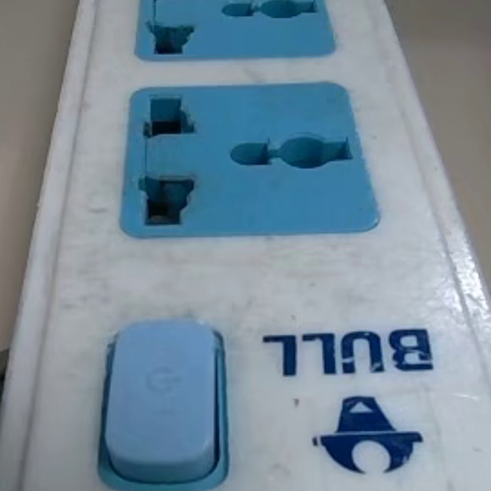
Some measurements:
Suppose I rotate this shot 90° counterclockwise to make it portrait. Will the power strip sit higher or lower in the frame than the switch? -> Higher
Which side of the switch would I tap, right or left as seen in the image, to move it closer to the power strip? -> Left
